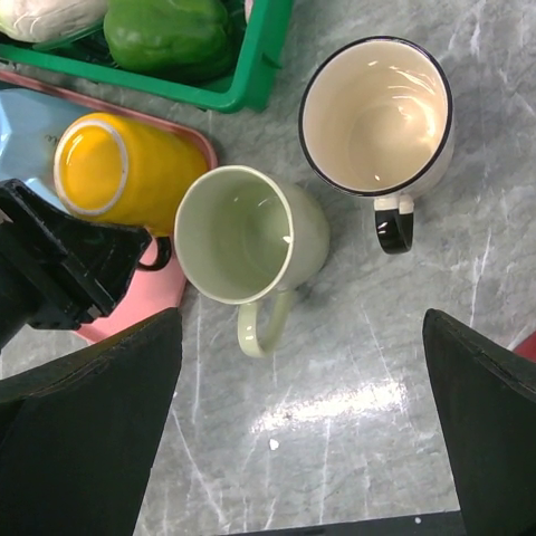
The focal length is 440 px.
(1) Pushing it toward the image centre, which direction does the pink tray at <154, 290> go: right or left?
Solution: right
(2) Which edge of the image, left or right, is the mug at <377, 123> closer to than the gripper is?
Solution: right
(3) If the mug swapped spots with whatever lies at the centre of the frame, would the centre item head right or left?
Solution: right
